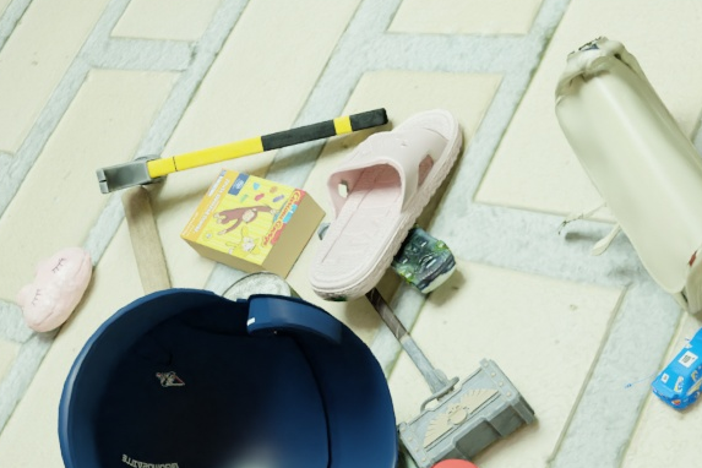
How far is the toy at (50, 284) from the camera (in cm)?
128.3
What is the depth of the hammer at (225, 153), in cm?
118.3
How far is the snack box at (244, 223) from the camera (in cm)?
115.9
